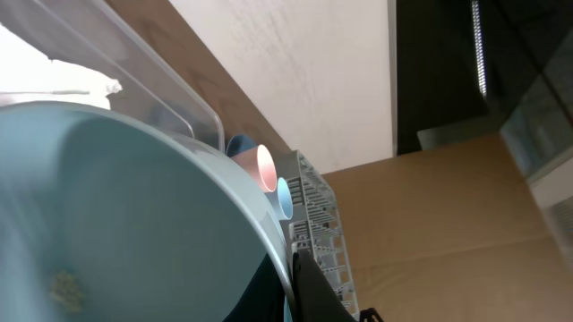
Q1. Between the spot at pixel (432, 158) and the spot at pixel (164, 252), what's closest to the camera?
A1. the spot at pixel (164, 252)

Q2. Say whether the spot at pixel (447, 199) sits closer to the lens than the spot at pixel (183, 119) does.
A2. no

Q3. farther from camera: the spot at pixel (358, 103) than the spot at pixel (196, 110)?
A3. yes

Q4. How far apart, point to point, are the spot at pixel (183, 119) and the spot at pixel (447, 199)? I need it in meters.
A4. about 1.086 metres

Q5. Using depth, how far is the spot at pixel (358, 103) from the spot at pixel (432, 158)? I need it in meters.
A5. about 0.528 metres

Q6. So how far is the spot at pixel (473, 125) from the spot at pixel (164, 252)? I need it in meters.
A6. about 1.306 metres

Q7. Work out how far the spot at pixel (473, 125) is from the camera's viewpoint. I need it in meters.
A7. about 1.152 metres

